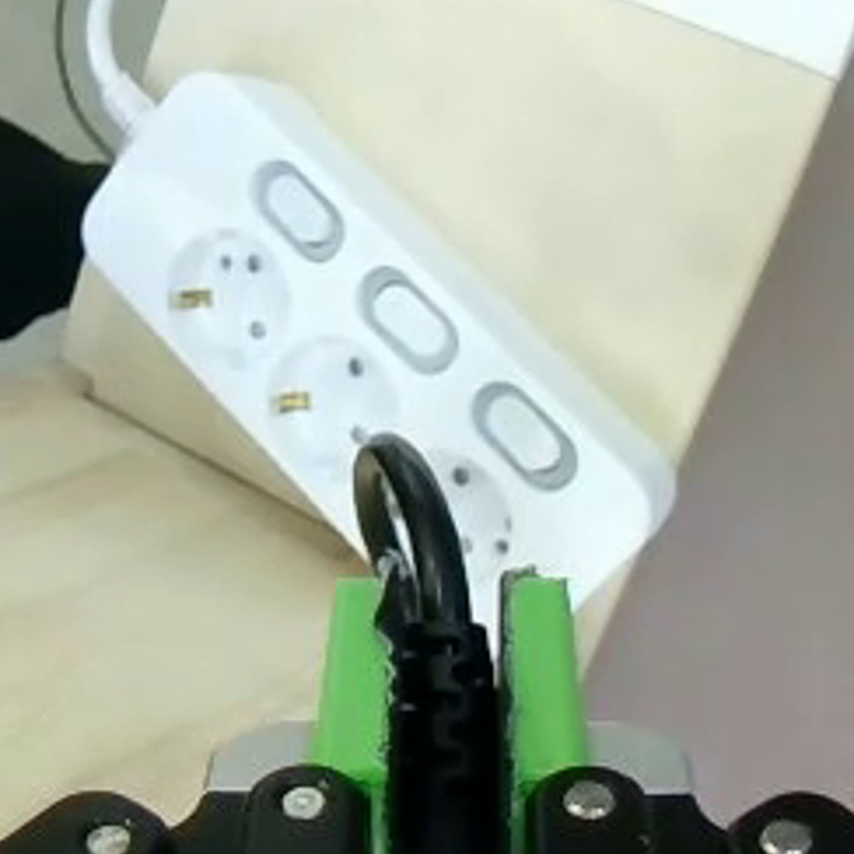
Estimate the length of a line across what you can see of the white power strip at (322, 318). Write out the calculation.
Physical size ≈ 17.8 cm
Endpoints: (133, 135), (596, 583)
Size in the image = √((596 − 133)² + (583 − 135)²) = 644 px
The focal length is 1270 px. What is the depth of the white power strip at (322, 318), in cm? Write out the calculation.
Distance from the camera = focal length × physical size ÷ size in the image = 1270 × 17.8 ÷ 644 = 35.1 cm
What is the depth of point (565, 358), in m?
0.346
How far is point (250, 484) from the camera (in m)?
0.384
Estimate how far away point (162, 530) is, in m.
0.336
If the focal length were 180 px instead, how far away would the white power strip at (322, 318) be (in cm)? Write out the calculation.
Distance from the camera = focal length × physical size ÷ size in the image = 180 × 17.8 ÷ 644 = 5.0 cm
